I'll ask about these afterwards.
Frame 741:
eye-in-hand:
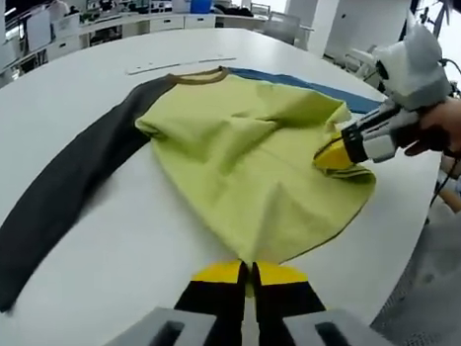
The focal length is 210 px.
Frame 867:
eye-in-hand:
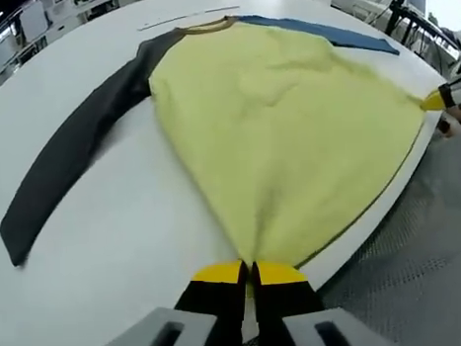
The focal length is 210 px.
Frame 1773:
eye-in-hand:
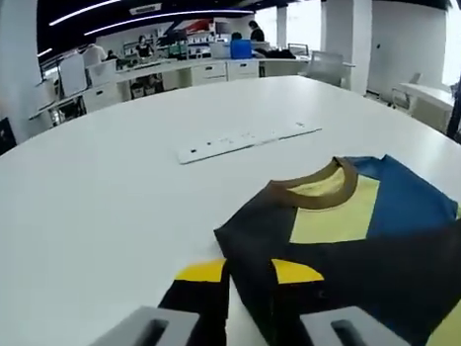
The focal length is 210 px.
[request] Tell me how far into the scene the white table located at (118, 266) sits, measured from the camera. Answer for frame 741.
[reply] It's roughly 0.141 metres from the lens.
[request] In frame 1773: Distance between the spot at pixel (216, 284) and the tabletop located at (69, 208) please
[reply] approx 0.287 metres
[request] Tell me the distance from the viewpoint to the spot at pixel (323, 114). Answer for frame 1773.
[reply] It's 0.479 metres away.
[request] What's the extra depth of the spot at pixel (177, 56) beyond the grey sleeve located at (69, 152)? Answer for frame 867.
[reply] It's 0.081 metres deeper.
